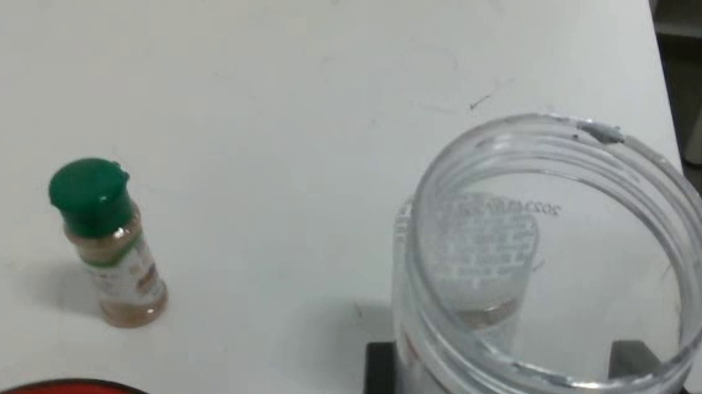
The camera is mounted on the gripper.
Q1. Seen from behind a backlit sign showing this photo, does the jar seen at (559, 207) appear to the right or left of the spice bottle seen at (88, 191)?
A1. Left.

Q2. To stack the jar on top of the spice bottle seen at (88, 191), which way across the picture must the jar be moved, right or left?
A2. Left.

